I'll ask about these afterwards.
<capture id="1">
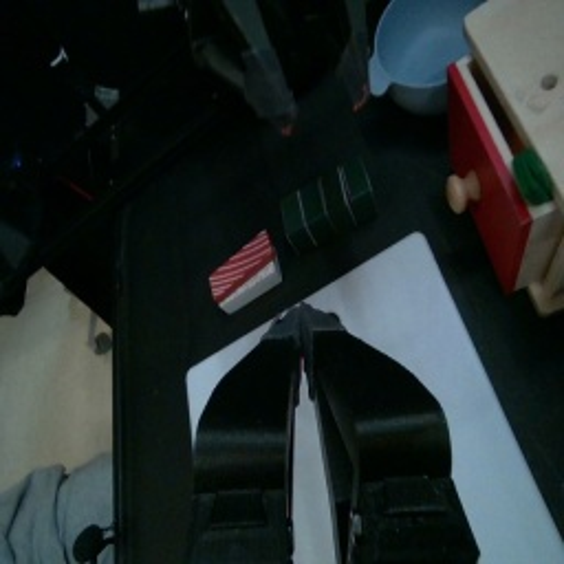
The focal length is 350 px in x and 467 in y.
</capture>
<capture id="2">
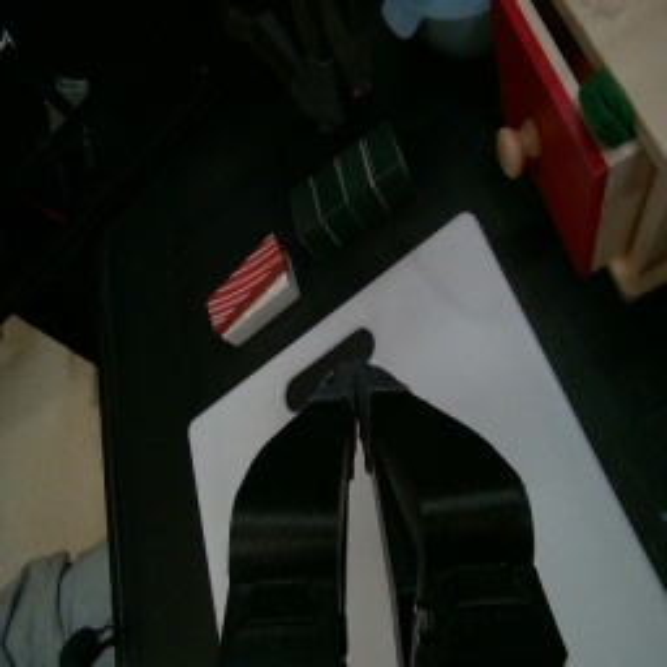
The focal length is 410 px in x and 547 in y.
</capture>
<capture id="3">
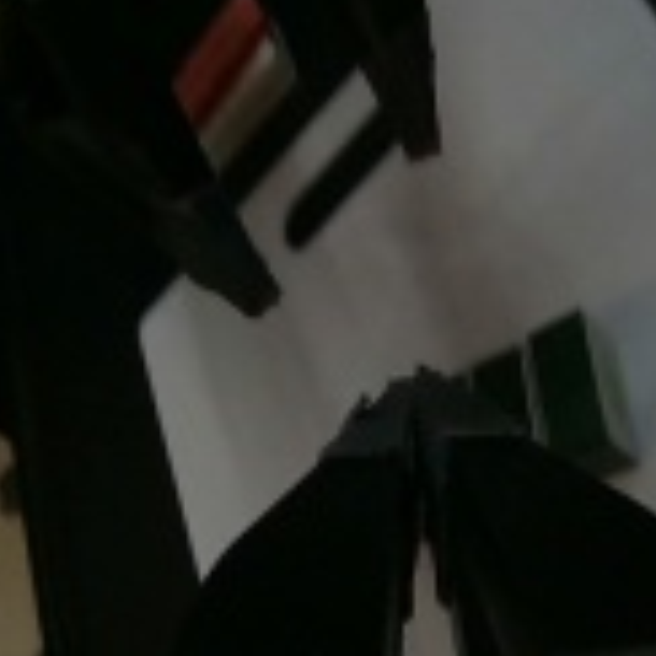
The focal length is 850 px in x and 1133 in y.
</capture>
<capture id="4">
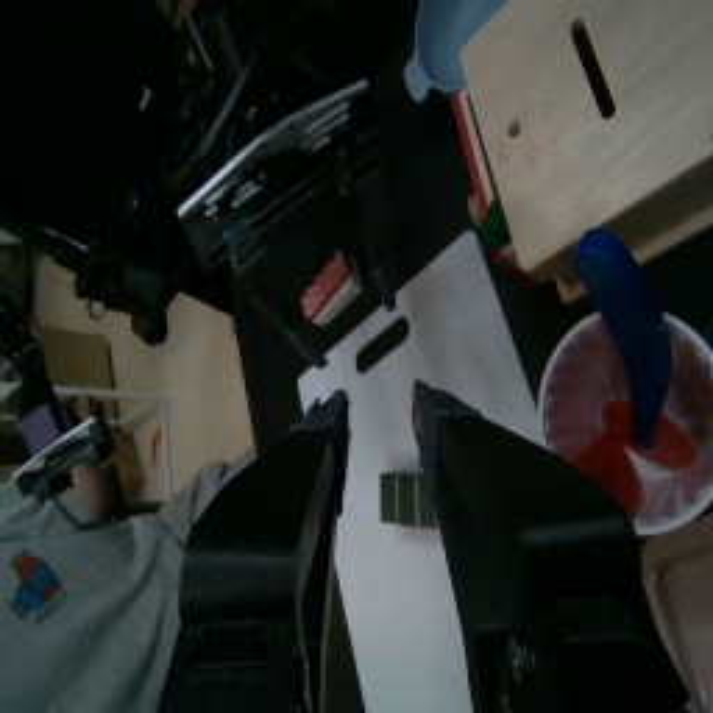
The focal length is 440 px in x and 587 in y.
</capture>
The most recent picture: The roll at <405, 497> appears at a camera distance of 0.432 m.
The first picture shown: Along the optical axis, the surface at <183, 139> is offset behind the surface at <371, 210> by 0.178 m.
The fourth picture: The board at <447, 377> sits 0.449 m from the camera.
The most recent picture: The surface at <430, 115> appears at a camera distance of 0.489 m.
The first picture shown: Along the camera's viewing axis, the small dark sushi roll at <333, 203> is 0.341 m out.
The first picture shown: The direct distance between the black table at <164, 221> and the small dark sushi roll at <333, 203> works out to 0.282 m.
